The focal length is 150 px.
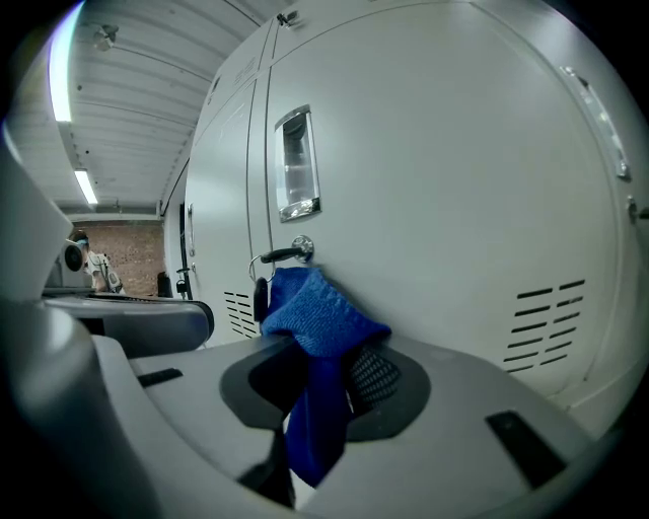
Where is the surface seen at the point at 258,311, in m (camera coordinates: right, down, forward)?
(-0.049, 0.042, 0.104)

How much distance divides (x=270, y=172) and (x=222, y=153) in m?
0.138

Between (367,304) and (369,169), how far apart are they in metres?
0.087

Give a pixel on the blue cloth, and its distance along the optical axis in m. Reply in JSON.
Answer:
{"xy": [319, 311], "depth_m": 0.076}

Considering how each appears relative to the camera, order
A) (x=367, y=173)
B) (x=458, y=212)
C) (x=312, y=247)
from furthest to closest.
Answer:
(x=312, y=247) > (x=367, y=173) > (x=458, y=212)

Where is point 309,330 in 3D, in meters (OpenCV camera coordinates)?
(-0.008, 0.040, 0.075)

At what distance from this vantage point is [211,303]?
0.226 meters

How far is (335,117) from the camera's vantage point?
3.72 inches

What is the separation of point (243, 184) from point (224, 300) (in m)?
0.162

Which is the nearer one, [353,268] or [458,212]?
[458,212]

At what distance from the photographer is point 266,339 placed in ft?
0.265

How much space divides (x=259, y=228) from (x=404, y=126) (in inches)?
5.67

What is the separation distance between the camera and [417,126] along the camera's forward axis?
69mm

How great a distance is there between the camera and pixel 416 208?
7.7 cm

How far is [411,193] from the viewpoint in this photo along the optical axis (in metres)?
0.078

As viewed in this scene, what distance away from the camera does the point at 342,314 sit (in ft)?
0.249

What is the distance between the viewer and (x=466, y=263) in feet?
0.217
